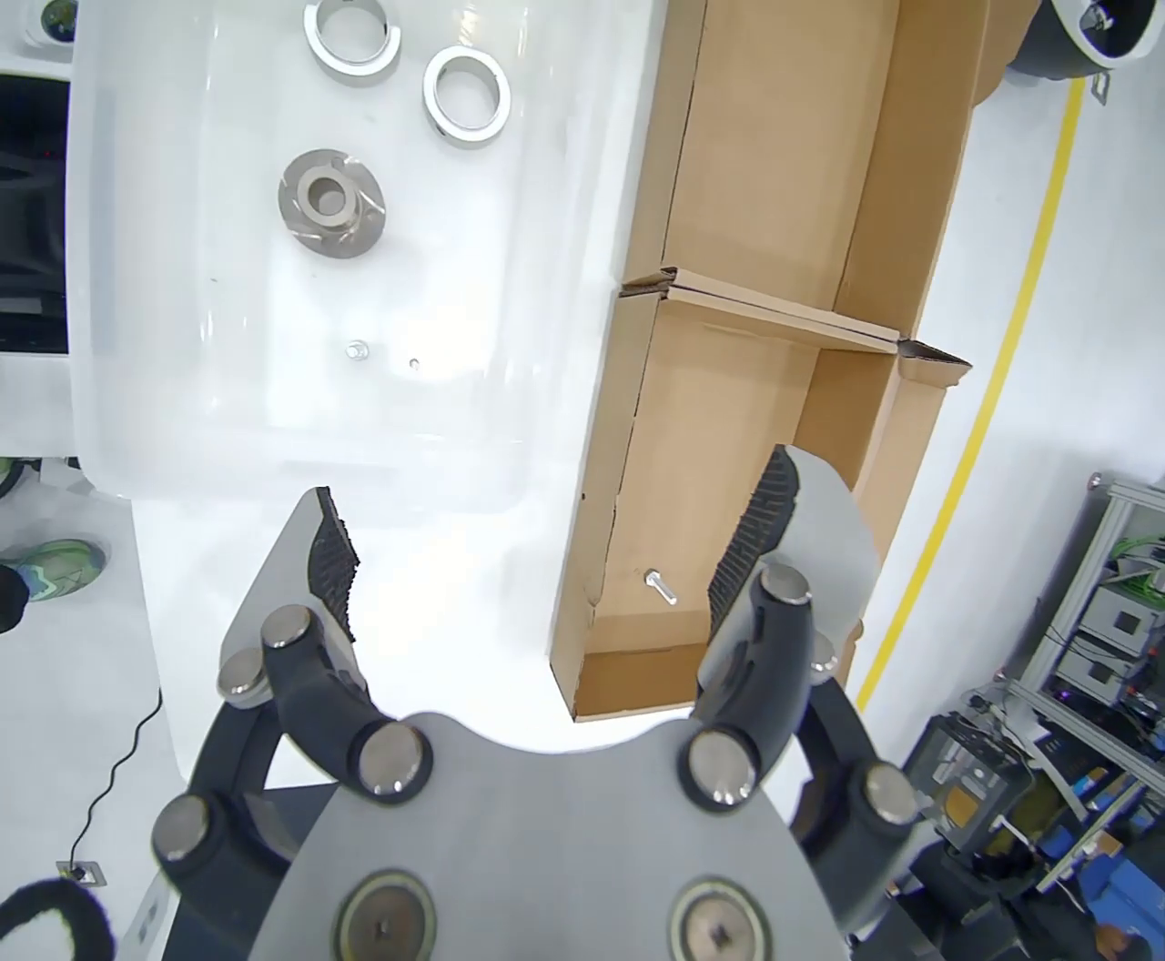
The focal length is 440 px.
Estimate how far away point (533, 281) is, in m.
0.29
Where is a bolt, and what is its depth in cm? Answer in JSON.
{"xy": [659, 585], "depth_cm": 39.1}
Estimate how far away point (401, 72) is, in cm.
23.8
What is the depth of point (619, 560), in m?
0.38
